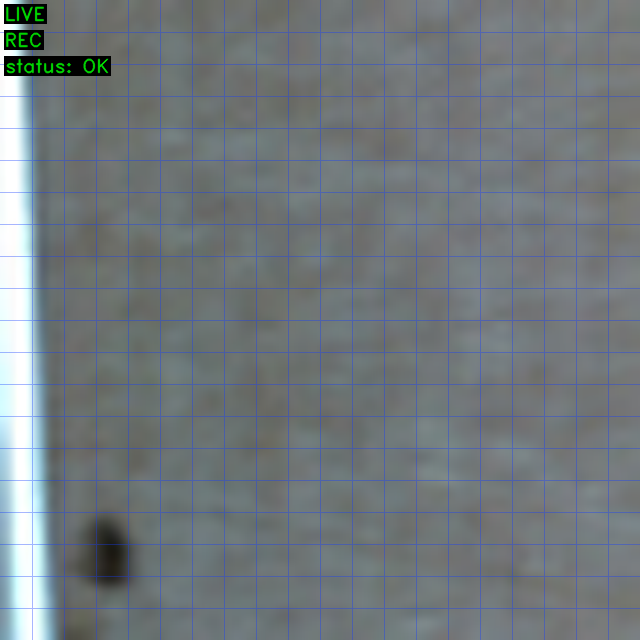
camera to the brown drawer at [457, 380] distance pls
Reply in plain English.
The camera is 15.2 centimetres from the brown drawer at [457, 380].
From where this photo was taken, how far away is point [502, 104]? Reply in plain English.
Around 14.4 centimetres.
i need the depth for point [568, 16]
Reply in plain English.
I'd say 14.1 centimetres.
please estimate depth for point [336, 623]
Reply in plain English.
Point [336, 623] sits about 16.1 centimetres away.
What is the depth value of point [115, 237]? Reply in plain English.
Somewhere near 15.1 centimetres.
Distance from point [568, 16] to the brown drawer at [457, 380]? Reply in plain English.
That's roughly 3.1 centimetres.
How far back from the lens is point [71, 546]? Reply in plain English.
That's 16.2 centimetres.
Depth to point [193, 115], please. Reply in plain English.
Depth: 14.7 centimetres.
